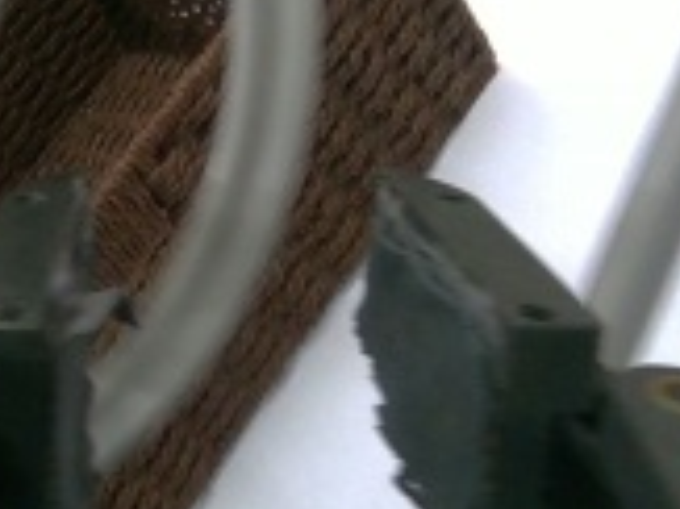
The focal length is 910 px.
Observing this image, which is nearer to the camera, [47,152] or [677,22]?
[677,22]

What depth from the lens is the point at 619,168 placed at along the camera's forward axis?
13.35 inches

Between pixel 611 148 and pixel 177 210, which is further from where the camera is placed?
pixel 611 148

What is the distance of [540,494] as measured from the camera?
0.275 feet

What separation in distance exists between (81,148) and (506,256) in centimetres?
46.2

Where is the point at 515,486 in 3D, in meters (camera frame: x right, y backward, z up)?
(0.014, -0.083, -0.020)

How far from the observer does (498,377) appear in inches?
3.14

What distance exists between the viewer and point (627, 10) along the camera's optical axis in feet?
1.238

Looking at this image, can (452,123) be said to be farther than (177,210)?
Yes

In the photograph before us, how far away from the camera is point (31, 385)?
70 millimetres

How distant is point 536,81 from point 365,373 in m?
0.136

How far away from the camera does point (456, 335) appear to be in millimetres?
87

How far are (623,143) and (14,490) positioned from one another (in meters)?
0.304

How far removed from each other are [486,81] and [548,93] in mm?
28

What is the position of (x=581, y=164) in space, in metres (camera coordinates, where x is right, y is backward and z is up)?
(0.084, -0.346, 0.033)

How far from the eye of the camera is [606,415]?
7.8 centimetres

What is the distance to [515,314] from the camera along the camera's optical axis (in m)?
0.080

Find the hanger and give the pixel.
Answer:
[252,89]
